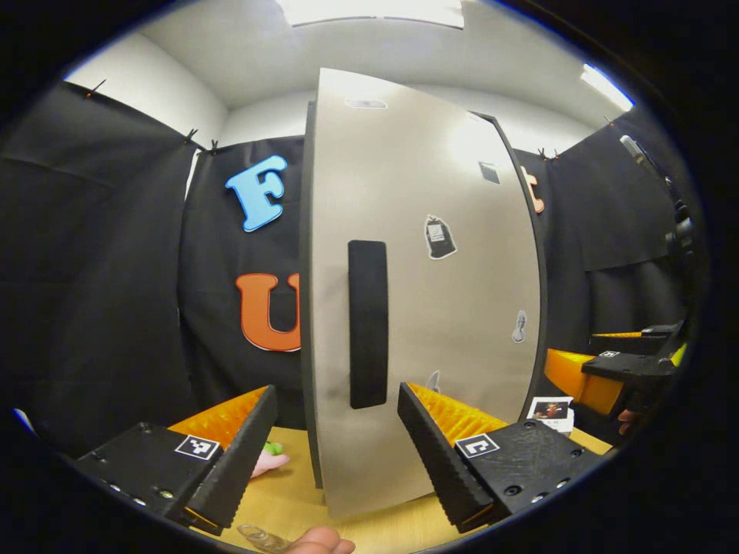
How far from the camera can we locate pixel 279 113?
1174 millimetres

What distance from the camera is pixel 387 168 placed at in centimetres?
27.6

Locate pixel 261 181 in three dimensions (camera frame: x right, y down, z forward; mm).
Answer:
(-391, -404, 785)

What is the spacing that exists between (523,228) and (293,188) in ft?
2.407

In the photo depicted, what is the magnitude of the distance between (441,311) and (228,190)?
2.934 ft

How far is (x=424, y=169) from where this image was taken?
28.7 centimetres

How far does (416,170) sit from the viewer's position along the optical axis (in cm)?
28.4

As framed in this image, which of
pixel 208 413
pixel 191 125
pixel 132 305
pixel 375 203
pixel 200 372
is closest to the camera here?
pixel 208 413

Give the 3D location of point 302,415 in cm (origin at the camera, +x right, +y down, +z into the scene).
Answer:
(-21.0, 52.2, 67.6)

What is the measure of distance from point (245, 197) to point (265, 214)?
0.125 meters

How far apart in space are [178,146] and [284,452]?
127.9 centimetres

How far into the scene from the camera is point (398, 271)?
267 mm

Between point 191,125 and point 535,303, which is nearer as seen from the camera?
point 535,303

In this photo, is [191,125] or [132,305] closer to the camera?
[132,305]

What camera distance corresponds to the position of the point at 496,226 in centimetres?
30.7

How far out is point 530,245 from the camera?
322 mm

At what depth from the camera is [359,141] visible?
0.271 meters

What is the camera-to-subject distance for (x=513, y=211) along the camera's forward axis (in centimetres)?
32.0

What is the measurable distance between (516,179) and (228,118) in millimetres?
1835

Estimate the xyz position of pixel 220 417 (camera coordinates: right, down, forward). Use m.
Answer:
(-0.070, 0.079, 0.085)

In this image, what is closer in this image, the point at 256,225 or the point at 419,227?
the point at 419,227

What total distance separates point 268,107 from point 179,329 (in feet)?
5.311

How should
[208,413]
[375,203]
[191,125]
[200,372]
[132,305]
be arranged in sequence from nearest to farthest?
[208,413] < [375,203] < [132,305] < [200,372] < [191,125]
